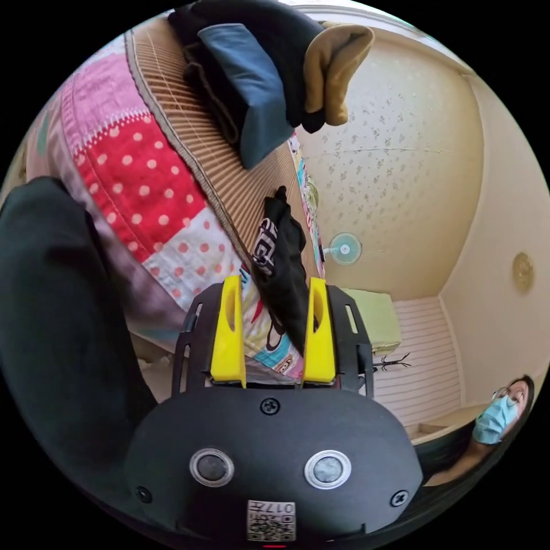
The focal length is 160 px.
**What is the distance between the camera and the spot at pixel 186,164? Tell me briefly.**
Somewhere near 15.0 centimeters.

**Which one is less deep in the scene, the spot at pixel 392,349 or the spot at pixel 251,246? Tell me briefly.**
The closer one is the spot at pixel 251,246.

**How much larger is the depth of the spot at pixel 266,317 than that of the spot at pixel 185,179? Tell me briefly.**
I'd say 19.9 centimeters.

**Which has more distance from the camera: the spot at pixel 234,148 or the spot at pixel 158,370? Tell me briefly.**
Looks like the spot at pixel 158,370.

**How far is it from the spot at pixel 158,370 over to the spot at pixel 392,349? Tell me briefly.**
Around 384.9 centimeters.

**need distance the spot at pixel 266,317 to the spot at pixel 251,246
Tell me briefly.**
The distance is about 15.9 centimeters.

